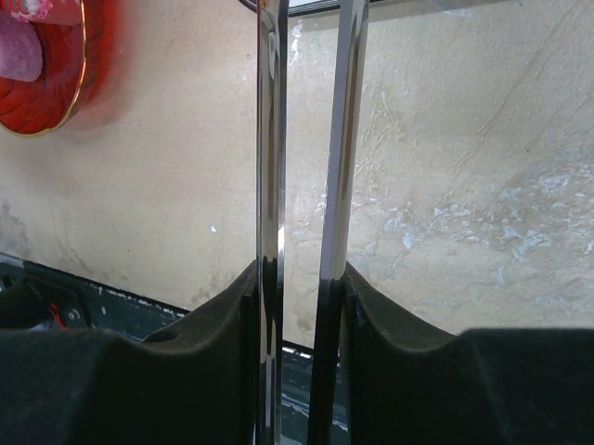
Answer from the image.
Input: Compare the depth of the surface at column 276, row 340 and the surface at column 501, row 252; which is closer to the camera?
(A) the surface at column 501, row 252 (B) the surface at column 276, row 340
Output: B
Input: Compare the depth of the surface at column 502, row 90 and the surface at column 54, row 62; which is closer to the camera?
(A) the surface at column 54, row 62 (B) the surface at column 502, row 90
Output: B
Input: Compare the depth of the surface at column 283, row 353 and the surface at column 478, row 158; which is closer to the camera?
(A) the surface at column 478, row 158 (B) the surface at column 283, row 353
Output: A
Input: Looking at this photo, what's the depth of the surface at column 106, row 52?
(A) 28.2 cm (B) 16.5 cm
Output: A
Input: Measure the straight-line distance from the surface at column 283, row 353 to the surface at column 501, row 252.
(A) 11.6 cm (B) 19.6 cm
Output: B
